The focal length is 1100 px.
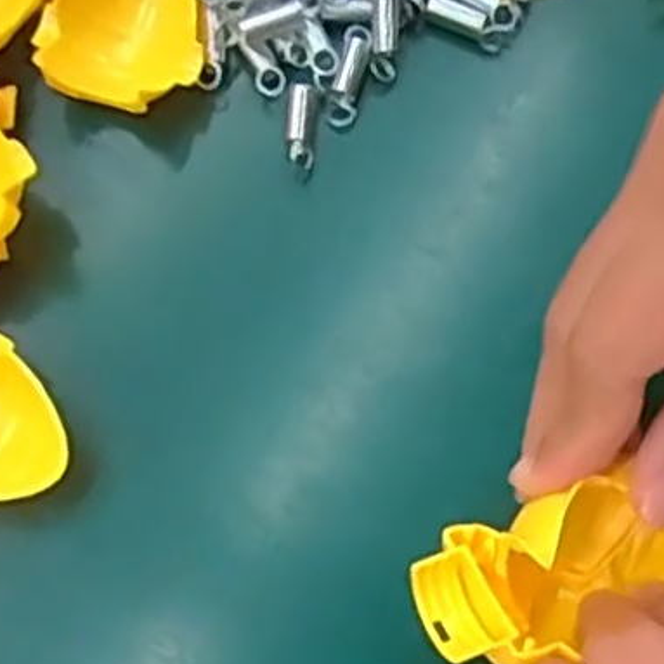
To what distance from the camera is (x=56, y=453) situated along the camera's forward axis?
0.807 ft

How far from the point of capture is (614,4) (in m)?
0.300

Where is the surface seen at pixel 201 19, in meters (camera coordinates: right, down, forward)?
(-0.031, -0.077, 0.287)

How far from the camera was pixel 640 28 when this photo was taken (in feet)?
0.978

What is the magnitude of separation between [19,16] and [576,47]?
141mm

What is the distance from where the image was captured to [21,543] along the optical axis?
26.5cm

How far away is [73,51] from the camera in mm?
288

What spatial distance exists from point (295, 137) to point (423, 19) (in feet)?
0.162

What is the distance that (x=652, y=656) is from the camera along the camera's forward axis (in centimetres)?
18.4

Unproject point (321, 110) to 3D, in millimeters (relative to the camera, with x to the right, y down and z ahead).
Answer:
(-2, -56, 287)

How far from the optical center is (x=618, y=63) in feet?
0.971

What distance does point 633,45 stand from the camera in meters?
0.297

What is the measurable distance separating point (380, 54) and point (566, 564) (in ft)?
0.451

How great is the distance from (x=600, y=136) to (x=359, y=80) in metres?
0.065

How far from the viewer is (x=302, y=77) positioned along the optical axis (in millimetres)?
285

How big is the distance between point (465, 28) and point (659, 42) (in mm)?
54

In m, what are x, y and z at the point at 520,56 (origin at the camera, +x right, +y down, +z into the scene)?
(0.050, -0.073, 0.294)
